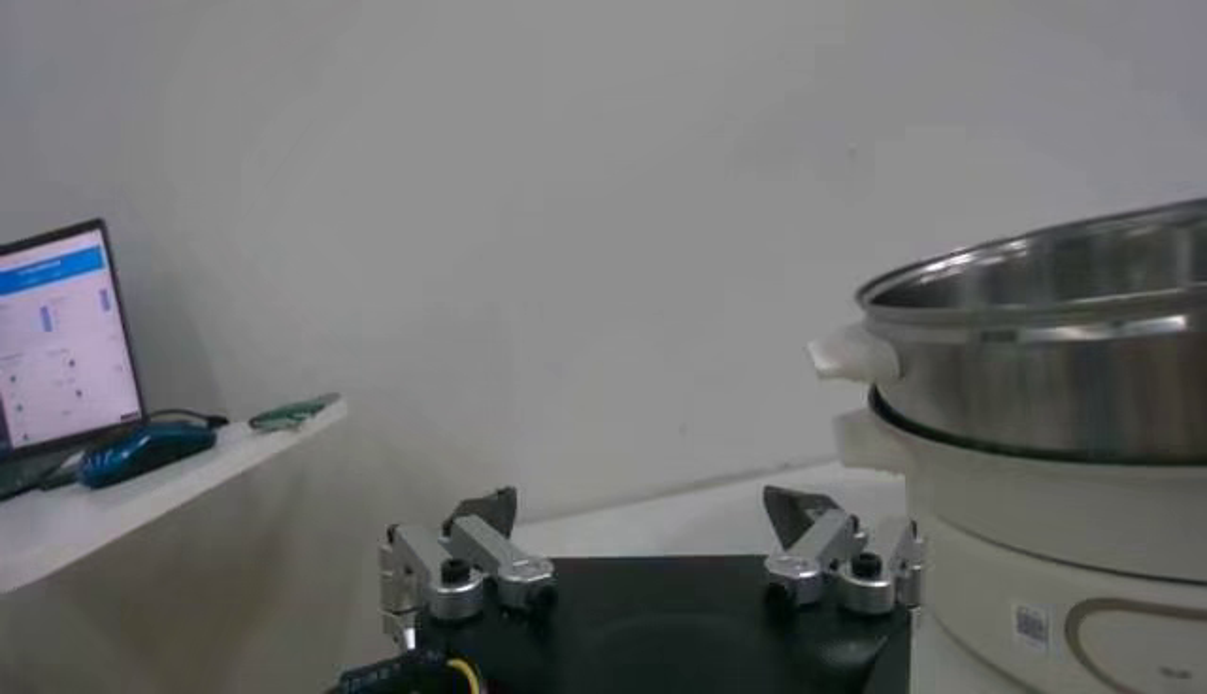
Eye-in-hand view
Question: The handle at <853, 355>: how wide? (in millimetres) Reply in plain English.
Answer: For the handle at <853, 355>, the width is 52 mm.

